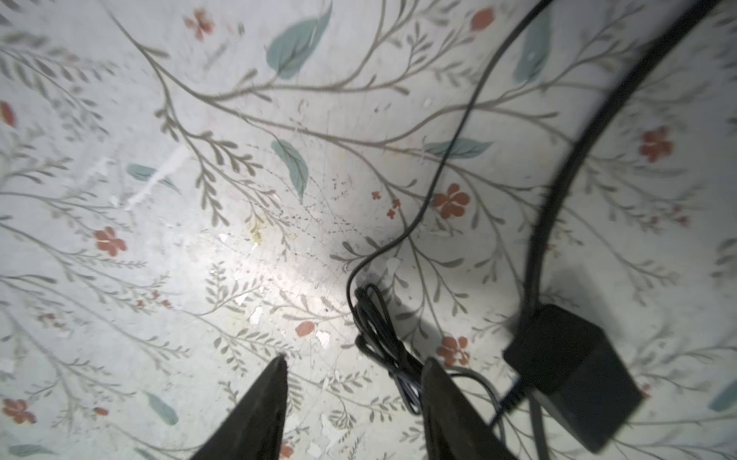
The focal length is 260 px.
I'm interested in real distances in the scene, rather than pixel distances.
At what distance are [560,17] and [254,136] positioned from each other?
132mm

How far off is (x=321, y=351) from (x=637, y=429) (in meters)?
0.189

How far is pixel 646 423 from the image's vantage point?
0.149 metres

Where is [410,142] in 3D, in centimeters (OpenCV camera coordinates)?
(2.4, -3.3, 11.3)

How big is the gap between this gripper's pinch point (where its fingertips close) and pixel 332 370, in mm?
54

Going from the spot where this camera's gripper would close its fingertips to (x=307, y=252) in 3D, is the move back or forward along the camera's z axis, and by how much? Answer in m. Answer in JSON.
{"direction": "forward", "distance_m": 0.031}

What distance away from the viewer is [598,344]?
10.4cm

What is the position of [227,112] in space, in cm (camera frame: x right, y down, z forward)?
(-5.4, -4.5, 11.0)

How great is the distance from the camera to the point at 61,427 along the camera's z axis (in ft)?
0.498

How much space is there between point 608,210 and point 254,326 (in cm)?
18.0

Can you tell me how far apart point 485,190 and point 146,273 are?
0.167m

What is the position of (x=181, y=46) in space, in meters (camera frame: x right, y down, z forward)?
(-0.070, -0.067, 0.105)

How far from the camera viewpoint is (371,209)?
120mm

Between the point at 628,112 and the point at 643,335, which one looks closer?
the point at 628,112

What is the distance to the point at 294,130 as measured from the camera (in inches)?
4.41

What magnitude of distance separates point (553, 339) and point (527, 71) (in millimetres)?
108

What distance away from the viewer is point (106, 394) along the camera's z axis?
146 millimetres

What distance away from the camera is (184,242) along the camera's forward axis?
0.408 feet

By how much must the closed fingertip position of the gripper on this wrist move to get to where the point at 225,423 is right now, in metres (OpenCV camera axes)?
(-0.032, -0.003, -0.028)

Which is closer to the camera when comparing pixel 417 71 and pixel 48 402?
pixel 417 71

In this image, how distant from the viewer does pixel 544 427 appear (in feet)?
0.488

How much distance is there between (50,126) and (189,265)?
0.080 m

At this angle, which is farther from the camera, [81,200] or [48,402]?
[48,402]

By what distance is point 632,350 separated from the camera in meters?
0.137

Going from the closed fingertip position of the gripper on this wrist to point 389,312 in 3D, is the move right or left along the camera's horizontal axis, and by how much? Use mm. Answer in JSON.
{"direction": "right", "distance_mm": 18}
